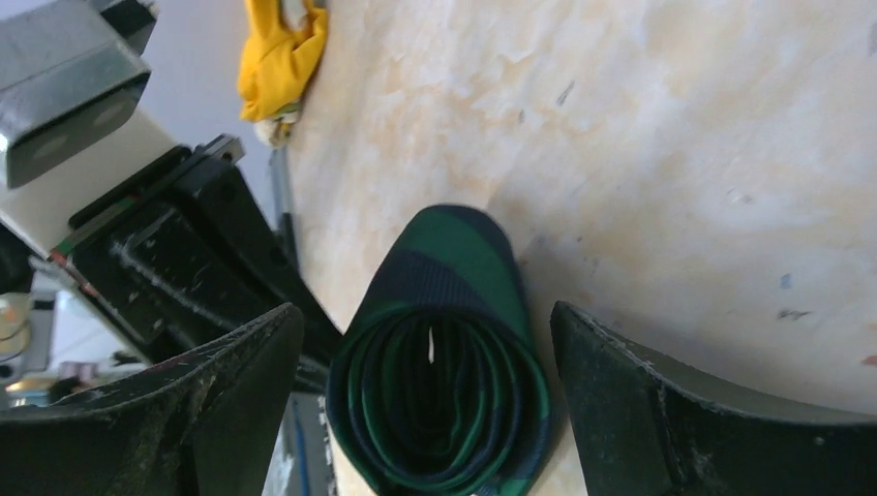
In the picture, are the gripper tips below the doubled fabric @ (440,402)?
No.
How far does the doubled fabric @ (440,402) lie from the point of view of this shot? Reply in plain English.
That's 6.9 in.
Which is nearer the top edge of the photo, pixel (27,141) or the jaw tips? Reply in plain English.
Pixel (27,141) is closer to the top edge than the jaw tips.
